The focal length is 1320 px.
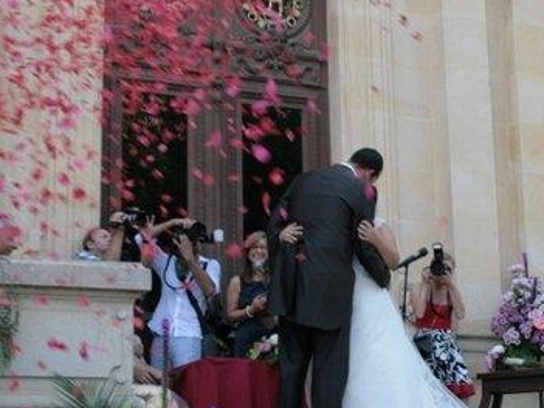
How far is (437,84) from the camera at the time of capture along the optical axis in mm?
12424

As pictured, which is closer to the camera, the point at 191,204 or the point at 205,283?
the point at 205,283

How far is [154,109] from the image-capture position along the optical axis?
11.6 metres

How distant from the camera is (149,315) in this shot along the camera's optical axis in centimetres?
1018

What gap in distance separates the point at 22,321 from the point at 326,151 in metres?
6.01

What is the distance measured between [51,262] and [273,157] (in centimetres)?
566

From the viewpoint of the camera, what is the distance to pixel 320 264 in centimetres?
820

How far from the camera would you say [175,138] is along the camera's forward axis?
11.9 m

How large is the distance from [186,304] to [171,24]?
10.6 ft

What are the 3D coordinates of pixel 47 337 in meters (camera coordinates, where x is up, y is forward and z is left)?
(-0.67, 6.71, 1.13)

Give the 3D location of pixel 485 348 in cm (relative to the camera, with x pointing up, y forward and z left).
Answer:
(-129, 1170, -191)

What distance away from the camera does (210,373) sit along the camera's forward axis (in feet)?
28.4

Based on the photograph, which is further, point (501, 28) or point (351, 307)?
point (501, 28)

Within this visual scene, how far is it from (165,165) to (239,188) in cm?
70

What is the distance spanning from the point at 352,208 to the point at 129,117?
12.4ft

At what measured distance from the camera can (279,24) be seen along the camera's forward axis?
12.5 meters

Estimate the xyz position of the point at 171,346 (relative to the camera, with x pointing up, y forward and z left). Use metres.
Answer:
(-1.02, 9.50, 0.72)

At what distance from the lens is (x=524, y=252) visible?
12.2 meters

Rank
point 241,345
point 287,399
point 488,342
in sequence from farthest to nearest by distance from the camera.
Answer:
point 488,342
point 241,345
point 287,399

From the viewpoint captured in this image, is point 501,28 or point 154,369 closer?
point 154,369

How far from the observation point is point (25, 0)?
1108cm

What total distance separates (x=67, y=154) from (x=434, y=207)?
3.44 m

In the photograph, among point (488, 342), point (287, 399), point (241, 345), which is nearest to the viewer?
point (287, 399)
